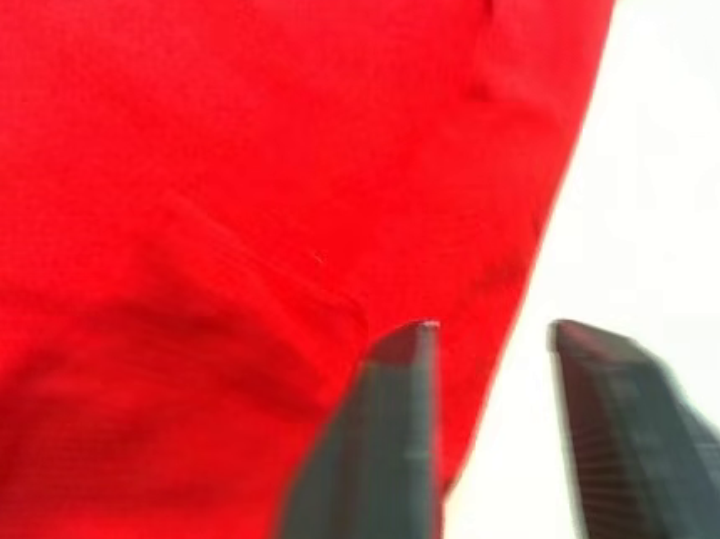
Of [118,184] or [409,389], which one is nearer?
[409,389]

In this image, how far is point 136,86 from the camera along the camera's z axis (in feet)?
0.564

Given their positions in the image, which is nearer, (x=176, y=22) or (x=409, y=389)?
(x=409, y=389)

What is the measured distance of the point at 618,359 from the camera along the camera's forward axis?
76mm

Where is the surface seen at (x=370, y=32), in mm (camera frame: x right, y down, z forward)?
(3, -69, 194)

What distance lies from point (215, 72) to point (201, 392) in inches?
3.53

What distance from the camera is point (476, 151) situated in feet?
0.579

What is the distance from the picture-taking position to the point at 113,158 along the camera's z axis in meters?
0.162

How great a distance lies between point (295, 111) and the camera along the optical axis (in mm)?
177

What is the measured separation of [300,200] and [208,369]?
50mm

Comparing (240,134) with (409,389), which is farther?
(240,134)

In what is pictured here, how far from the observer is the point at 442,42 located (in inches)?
7.68

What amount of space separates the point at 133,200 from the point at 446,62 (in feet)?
0.312

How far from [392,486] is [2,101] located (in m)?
0.146

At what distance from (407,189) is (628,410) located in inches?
4.17

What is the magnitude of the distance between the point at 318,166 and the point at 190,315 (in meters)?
0.054

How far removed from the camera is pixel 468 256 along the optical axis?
0.520 ft

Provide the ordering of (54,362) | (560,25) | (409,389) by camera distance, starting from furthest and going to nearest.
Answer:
1. (560,25)
2. (54,362)
3. (409,389)

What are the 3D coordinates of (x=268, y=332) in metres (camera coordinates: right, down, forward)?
(-0.018, 0.013, 0.133)

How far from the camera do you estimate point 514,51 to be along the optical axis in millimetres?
196

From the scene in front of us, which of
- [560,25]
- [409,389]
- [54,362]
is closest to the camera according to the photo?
[409,389]

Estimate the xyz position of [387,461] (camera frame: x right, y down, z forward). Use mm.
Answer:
(3, 19, 64)

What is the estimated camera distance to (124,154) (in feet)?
0.535
